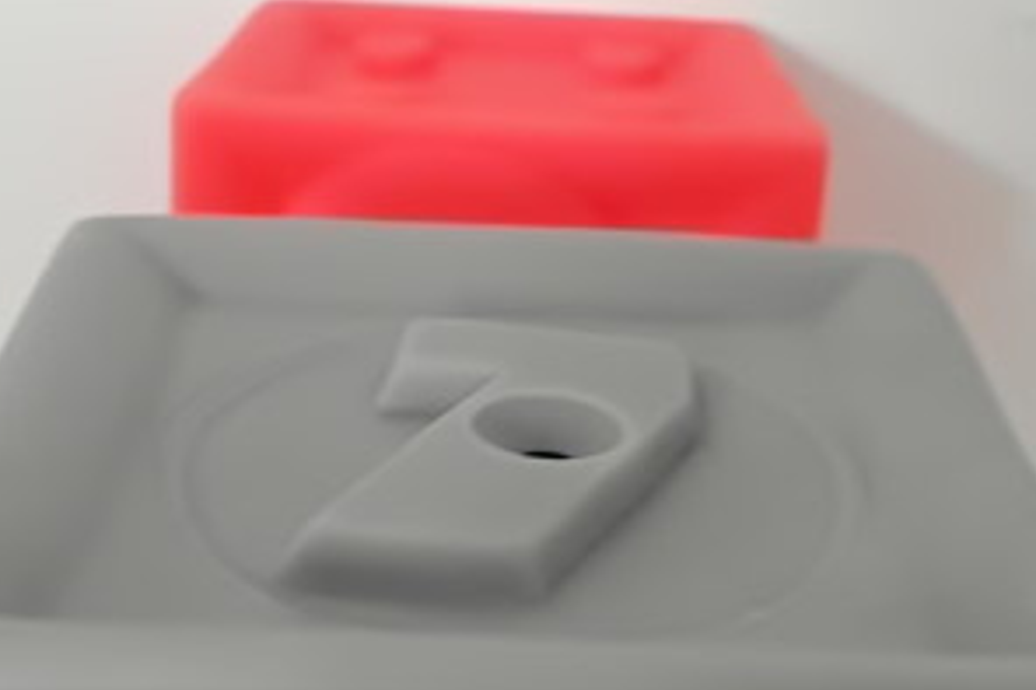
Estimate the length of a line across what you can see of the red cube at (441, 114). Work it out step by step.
Actual span ≈ 5.2 cm
Opposite edges: (176, 103), (820, 130)
Span in pixels = √((820 - 176)² + (130 - 103)²) = 645 px
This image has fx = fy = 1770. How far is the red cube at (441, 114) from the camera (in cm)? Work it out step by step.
Distance from the camera = focal length × actual span / span in pixels = 1770 × 5.2 / 645 = 14.3 cm
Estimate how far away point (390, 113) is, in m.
0.143
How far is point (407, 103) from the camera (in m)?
0.147
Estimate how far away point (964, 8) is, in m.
0.191
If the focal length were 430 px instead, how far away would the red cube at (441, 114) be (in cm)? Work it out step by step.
Distance from the camera = focal length × actual span / span in pixels = 430 × 5.2 / 645 = 3.5 cm
